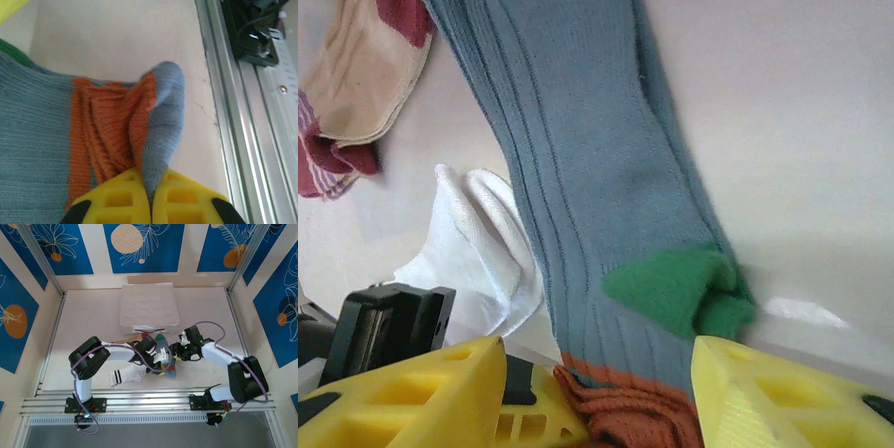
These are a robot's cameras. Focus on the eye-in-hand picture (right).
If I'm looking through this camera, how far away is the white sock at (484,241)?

17.4 cm

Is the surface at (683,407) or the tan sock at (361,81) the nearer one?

The surface at (683,407)

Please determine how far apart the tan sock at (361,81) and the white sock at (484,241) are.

14.8 cm

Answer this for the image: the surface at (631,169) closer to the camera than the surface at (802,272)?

No

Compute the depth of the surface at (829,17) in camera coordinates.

8.5 cm

